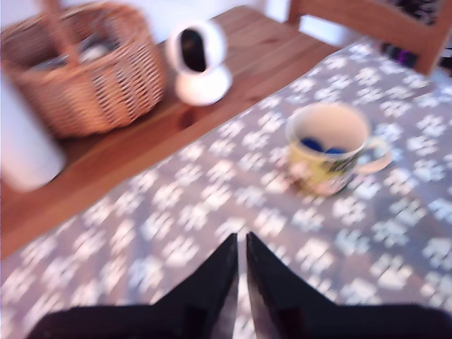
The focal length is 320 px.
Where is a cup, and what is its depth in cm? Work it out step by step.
Pixel: (336, 123)
Edges: (311, 105), (350, 179)
Apparent span = sqrt((350 - 311)^2 + (179 - 105)^2) = 84 px
Physical span: about 8.9 cm
Depth = focal length * physical span / apparent span = 320 * 8.9 / 84 = 33.9 cm
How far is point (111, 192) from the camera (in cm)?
38.4
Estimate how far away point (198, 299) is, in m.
0.081
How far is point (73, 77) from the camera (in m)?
0.363
